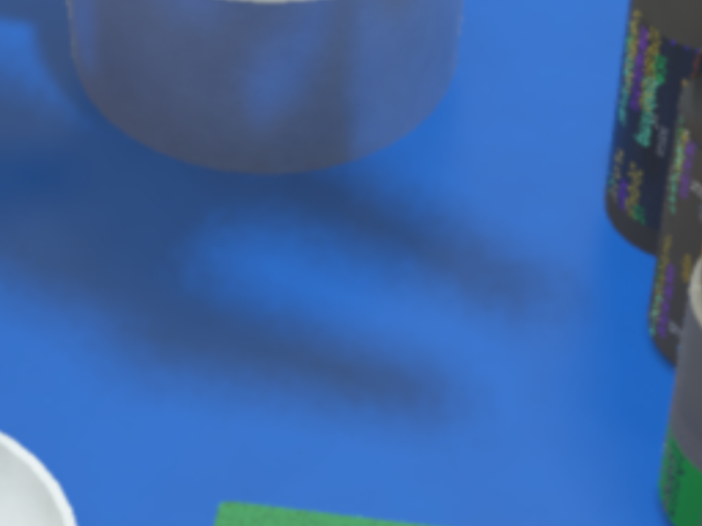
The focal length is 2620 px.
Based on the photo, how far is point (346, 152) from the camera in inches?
42.74

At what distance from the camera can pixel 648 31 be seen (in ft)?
3.228

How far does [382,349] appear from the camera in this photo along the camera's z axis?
1018 mm

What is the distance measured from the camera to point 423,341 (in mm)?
1021

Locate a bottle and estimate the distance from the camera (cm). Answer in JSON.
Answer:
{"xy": [700, 4], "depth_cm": 95.9}

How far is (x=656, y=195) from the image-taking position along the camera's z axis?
1033 millimetres

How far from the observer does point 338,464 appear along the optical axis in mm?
978
